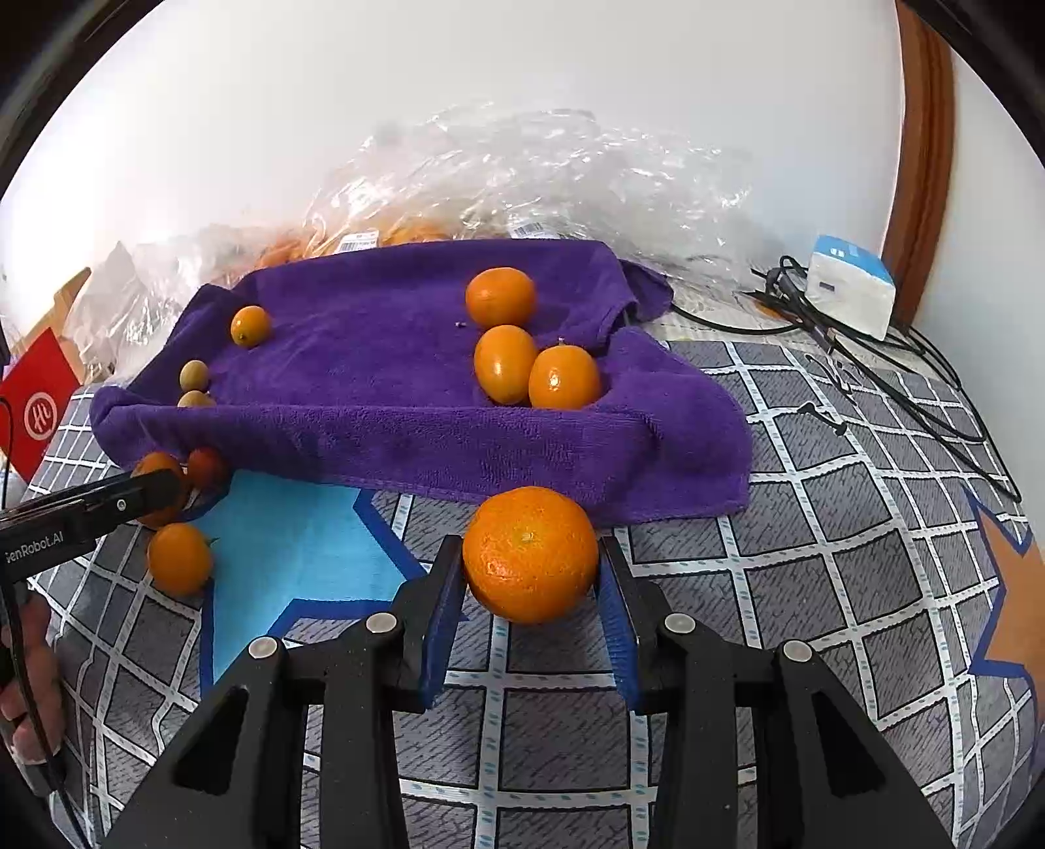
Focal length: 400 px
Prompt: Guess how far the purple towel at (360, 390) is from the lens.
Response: 8.0 in, roughly.

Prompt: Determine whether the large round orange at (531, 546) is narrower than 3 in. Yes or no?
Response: Yes

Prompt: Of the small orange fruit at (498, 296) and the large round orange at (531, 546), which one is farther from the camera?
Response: The small orange fruit is the farther one.

